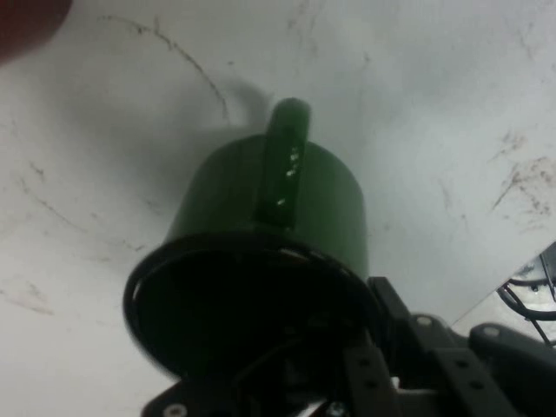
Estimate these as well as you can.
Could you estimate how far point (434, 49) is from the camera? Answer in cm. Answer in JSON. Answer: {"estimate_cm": 21.0}
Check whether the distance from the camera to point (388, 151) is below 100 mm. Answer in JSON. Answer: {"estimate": false}
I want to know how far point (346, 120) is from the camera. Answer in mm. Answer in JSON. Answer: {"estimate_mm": 228}
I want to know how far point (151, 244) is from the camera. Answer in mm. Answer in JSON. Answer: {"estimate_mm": 270}
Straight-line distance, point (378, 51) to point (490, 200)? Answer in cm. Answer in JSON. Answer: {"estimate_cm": 8.7}
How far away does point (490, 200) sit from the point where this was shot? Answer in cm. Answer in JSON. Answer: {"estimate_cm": 24.1}
